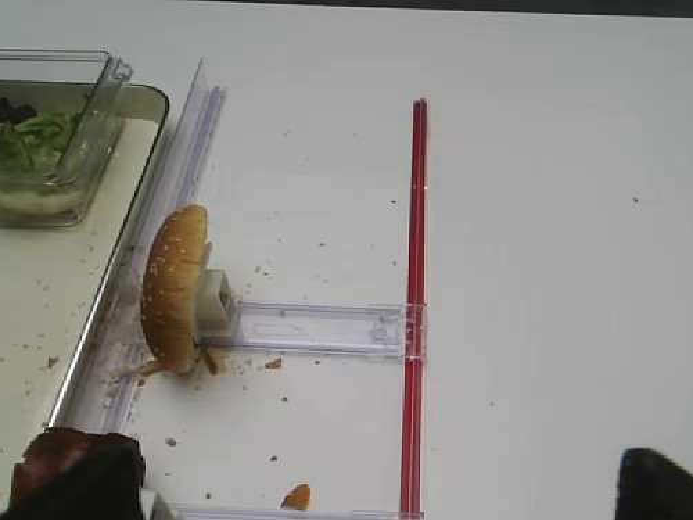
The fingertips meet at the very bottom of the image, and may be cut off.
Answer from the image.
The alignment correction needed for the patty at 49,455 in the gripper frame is 141 millimeters left and 92 millimeters down.
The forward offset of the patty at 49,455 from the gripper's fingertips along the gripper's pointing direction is 153 millimeters.
